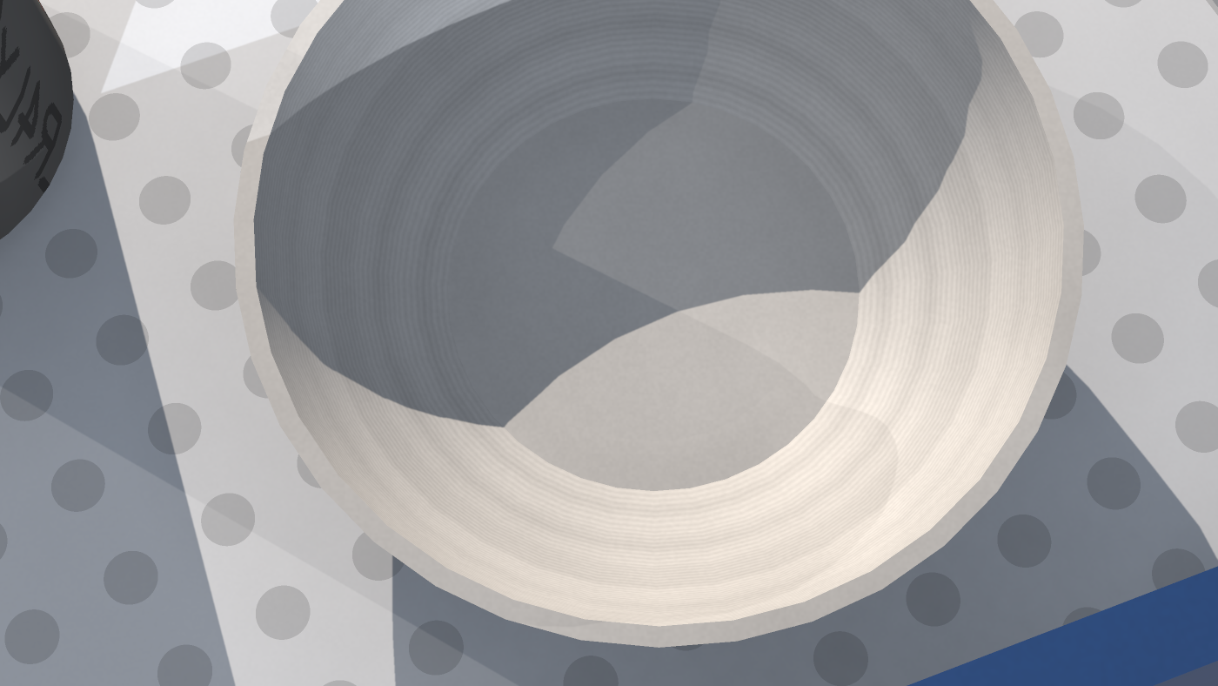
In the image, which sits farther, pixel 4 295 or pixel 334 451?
pixel 4 295

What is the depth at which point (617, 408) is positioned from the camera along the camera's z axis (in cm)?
34.6

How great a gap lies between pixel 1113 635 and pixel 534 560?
162 millimetres

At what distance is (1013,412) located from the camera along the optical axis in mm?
315

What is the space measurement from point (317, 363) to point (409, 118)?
0.047 m

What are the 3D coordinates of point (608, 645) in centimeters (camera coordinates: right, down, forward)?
(0.0, 4.8, 34.0)

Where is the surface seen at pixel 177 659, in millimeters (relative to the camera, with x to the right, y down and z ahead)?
(-68, 50, 339)

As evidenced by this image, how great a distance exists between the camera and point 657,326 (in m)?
0.350

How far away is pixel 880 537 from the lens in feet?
1.039

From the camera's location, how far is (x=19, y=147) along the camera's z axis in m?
0.337

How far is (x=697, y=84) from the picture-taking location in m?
0.360

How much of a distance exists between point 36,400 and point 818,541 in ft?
0.424

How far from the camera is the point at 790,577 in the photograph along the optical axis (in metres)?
0.317

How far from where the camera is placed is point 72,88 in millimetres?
359

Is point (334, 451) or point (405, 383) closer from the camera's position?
point (334, 451)

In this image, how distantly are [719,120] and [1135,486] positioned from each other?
0.298ft
